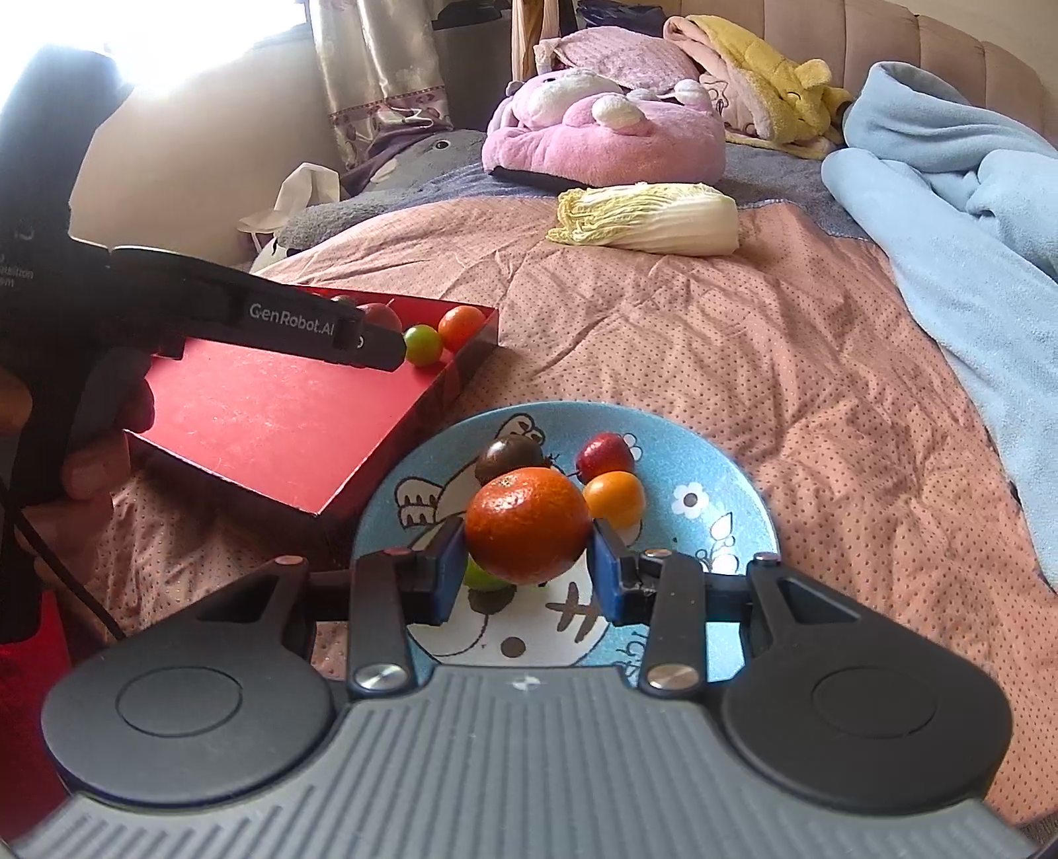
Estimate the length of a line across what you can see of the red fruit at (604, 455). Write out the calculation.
True span: about 3.1 cm
Edge pixels: (575, 461), (630, 450)
Apparent span = sqrt((630 - 575)^2 + (461 - 450)^2) = 56 px
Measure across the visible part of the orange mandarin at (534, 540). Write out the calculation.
True span: about 3.1 cm
Edge pixels: (502, 475), (553, 578)
Apparent span = sqrt((553 - 502)^2 + (578 - 475)^2) = 115 px
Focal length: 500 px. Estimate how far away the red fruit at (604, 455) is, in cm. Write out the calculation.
Distance from the camera = focal length * true span / apparent span = 500 * 3.1 / 56 = 27.7 cm
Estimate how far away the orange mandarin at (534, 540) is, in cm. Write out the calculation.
Distance from the camera = focal length * true span / apparent span = 500 * 3.1 / 115 = 13.5 cm
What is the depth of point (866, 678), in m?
0.047
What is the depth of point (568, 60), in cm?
106.9
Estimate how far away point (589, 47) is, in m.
1.052
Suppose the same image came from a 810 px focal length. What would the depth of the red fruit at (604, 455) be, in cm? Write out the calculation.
Distance from the camera = focal length * true span / apparent span = 810 * 3.1 / 56 = 44.8 cm
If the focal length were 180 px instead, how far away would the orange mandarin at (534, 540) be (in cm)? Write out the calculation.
Distance from the camera = focal length * true span / apparent span = 180 * 3.1 / 115 = 4.9 cm
